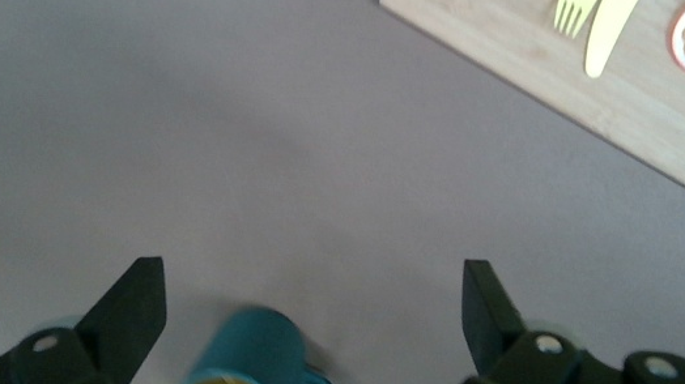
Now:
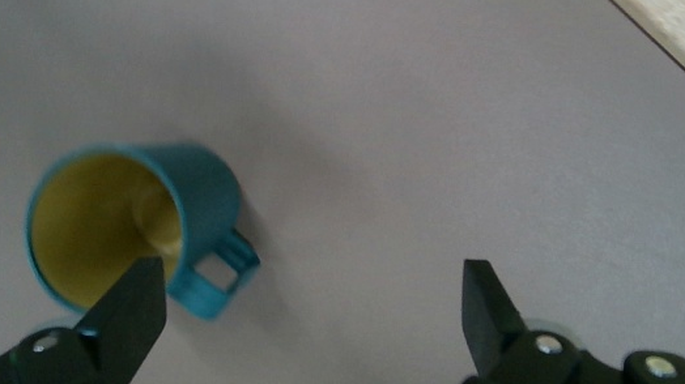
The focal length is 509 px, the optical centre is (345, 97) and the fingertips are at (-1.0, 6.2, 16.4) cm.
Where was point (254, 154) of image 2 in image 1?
[303, 300]
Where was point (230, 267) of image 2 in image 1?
out of view
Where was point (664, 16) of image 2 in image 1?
[596, 121]
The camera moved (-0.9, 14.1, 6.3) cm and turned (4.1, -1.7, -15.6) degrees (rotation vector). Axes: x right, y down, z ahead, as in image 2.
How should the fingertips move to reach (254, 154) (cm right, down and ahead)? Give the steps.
In image 1: (303, 300)
Lens distortion: small
With the camera's turn undone = (303, 300) rotated by (-4.1, 1.7, 15.6) degrees = (257, 325)
Disparity in y = 325 - 154 = 171 px
Pixels from centre = 325 - 97 = 228 px
Depth = (focal length * move down - pixels from centre * move ahead) / disparity = (509 * 14.1 - 228 * 6.3) / 171 = (7176.9 - 1436.4) / 171 = 5740.5 / 171 = 33.6 cm
Right of the camera = (x - centre x) * depth / focal length = (254 - 345) * 33.6 / 509 = -6.0 cm
Down from the camera = (y - centre y) * depth / focal length = (154 - 97) * 33.6 / 509 = 3.8 cm
Offset = (right, down, depth) - fingertips = (-6.0, 3.8, 33.6) - (-1.0, 6.2, 16.4) = (-5.0, -2.4, 17.2) cm
Between the fingers? no
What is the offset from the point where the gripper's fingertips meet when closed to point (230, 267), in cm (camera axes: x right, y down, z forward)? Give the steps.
In image 1: out of view, so can't triangulate
Depth: about 31.8 cm
Right of the camera = (x - centre x) * depth / focal length = (230 - 345) * 31.8 / 509 = -7.2 cm
Down from the camera = (y - centre y) * depth / focal length = (267 - 97) * 31.8 / 509 = 10.6 cm
Offset = (right, down, depth) - fingertips = (-7.2, 10.6, 31.8) - (-1.0, 6.2, 16.4) = (-6.2, 4.4, 15.4) cm
Between the fingers? no
